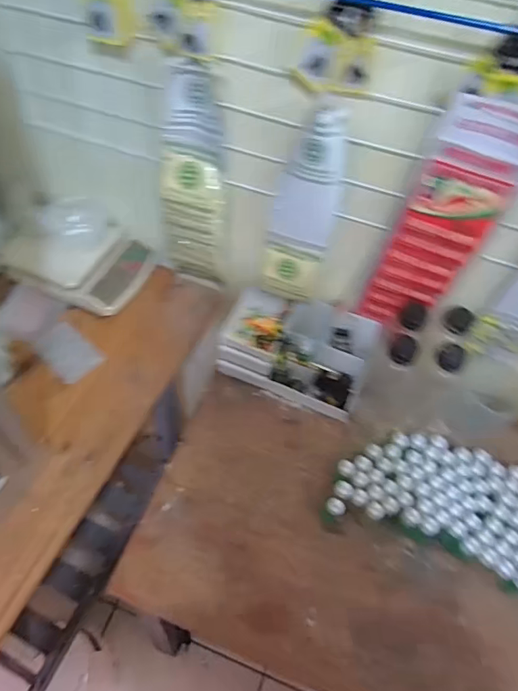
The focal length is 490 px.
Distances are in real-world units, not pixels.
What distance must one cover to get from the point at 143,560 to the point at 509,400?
59.4 centimetres

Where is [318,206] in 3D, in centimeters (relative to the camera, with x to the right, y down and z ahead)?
(8.0, -19.2, 65.6)

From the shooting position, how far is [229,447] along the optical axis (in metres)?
0.784

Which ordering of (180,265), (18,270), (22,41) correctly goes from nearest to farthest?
(22,41), (18,270), (180,265)

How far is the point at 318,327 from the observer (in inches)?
32.88

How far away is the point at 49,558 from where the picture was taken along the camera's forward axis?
1.907 ft

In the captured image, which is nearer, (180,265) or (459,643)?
(459,643)

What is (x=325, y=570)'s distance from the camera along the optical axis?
0.703 metres

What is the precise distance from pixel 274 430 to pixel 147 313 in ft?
0.915

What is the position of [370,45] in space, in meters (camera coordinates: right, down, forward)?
(0.116, -0.313, 0.485)

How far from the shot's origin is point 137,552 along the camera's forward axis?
26.39 inches

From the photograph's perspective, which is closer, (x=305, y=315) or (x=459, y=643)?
(x=459, y=643)

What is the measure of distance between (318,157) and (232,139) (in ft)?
0.394

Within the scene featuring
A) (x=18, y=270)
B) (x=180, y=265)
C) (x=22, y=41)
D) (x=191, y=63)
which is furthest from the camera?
(x=180, y=265)

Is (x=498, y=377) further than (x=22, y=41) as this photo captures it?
Yes

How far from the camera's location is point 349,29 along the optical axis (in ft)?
1.569

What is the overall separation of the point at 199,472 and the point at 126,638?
0.754 meters

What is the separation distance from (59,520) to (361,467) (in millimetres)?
408

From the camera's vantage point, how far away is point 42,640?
946 mm

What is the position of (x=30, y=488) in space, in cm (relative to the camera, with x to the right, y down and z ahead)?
(-28.5, 17.5, 61.9)

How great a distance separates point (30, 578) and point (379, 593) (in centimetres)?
43.5

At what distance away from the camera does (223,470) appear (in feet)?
2.501

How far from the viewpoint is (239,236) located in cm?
78.3
